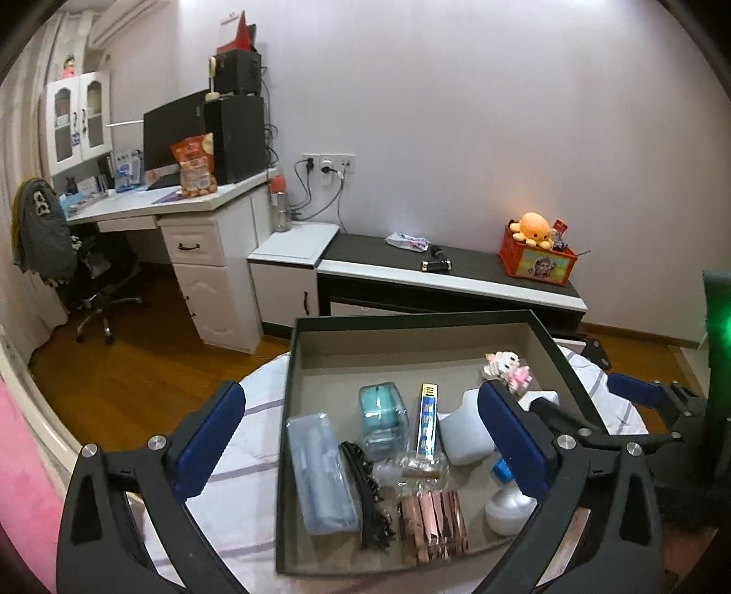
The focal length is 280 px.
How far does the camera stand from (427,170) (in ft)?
3.672

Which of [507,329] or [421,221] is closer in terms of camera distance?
[507,329]

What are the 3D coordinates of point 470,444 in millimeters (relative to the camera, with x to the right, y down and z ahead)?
(90, 116, 195)

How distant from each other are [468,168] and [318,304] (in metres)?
0.887

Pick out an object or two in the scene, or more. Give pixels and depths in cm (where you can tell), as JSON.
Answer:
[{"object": "rose-gold strip pack", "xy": [432, 521], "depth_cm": 13.9}, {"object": "dark tray", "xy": [411, 320], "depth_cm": 29.2}, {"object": "clear pouch", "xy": [320, 471]}]

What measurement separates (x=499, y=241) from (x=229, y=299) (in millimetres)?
1252

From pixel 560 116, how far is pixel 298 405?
1.443 m

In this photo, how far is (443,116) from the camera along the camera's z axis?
96.3 centimetres

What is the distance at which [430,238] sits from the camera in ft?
4.261

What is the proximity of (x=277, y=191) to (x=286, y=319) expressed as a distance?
22.79 inches

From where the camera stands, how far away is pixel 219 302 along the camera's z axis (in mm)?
1067

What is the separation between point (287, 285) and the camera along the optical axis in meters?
1.139

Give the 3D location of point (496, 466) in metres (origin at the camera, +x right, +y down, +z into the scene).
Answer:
(0.121, 0.146, 0.195)

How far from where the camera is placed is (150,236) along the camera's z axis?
1635 millimetres

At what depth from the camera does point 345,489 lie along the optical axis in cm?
14.6

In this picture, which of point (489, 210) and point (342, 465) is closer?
point (342, 465)

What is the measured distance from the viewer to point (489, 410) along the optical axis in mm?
97

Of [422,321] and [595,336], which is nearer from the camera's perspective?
[422,321]
